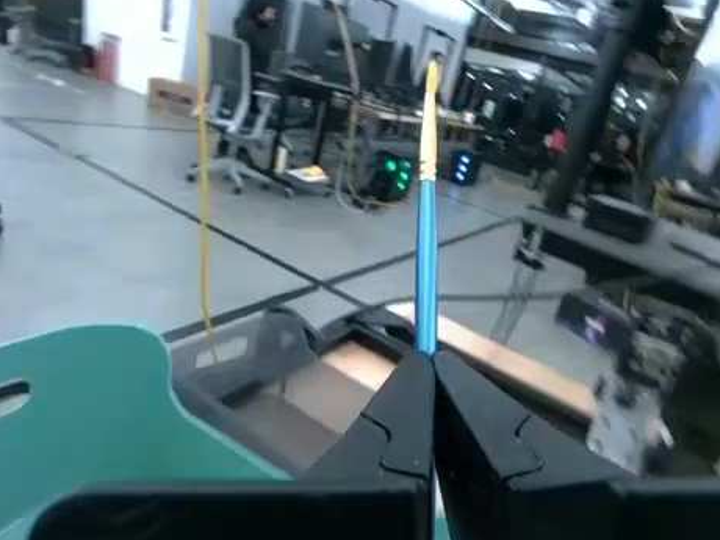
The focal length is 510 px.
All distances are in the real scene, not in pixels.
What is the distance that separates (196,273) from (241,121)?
1.721 metres

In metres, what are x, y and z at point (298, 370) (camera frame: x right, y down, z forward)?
(-0.056, 0.092, 0.464)

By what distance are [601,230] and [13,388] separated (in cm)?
85.2

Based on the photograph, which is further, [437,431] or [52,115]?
[52,115]

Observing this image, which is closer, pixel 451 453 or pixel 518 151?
pixel 451 453

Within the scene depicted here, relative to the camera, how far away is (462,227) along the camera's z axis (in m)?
4.455

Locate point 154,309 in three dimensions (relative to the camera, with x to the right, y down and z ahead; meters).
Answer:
(-0.895, 0.171, 2.232)

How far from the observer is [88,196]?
3266 millimetres

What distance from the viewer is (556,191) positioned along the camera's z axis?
942 millimetres

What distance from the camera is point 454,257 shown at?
3769mm

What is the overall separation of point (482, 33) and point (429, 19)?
1.883ft

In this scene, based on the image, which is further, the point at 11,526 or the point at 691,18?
the point at 691,18

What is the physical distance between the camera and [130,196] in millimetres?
3443

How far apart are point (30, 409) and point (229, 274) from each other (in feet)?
8.080

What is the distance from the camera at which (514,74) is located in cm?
524.5

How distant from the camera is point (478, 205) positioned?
5209mm

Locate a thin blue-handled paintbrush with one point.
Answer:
(426, 212)

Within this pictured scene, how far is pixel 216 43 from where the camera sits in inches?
151.69
